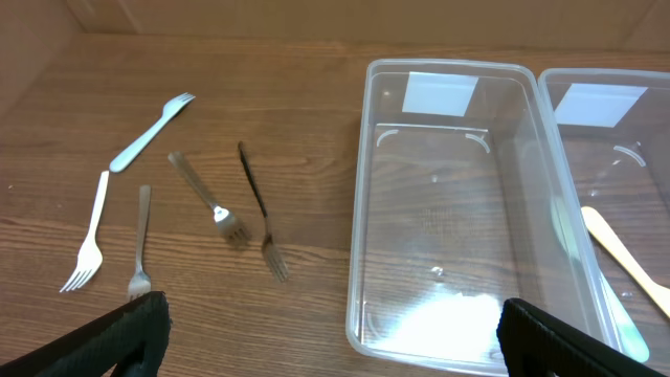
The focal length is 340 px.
Input: In image coordinates where x increases rightward, what sign, negative or positive, does the horizontal displacement from the thin metal fork near (270, 252) to the pale plastic fork near (89, 260) have? Return JSON.
Output: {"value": "negative"}
Input: In Hebrew reading order, which of the thin metal fork near (270, 252) or the pale plastic fork near (89, 260) would be read last? Return JSON.
Output: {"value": "the pale plastic fork"}
